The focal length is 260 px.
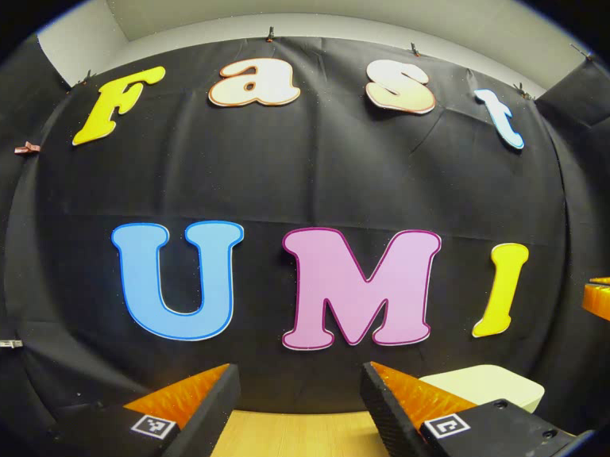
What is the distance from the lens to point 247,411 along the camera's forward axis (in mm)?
554

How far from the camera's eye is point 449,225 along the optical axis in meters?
0.503

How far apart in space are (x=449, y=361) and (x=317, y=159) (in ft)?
2.010

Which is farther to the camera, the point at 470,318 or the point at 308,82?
the point at 308,82

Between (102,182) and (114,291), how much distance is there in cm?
32.3

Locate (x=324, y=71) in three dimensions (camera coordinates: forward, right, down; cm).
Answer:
(58.4, 5.9, -50.4)

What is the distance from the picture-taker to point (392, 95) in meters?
0.574

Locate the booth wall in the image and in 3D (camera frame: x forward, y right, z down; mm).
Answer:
[294, 183], at (522, -22, -107)

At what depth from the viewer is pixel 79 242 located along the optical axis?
1.552 ft

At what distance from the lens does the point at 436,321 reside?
46.9 centimetres

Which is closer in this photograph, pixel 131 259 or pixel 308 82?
pixel 131 259

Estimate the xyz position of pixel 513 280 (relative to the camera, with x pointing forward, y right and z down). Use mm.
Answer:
(469, 528, 129)

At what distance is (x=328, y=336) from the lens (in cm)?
48.5

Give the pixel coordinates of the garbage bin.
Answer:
[492, 383]

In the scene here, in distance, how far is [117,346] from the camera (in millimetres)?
456

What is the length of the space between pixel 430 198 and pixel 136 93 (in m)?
0.903

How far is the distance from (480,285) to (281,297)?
45.5cm

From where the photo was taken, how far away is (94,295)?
1.500ft
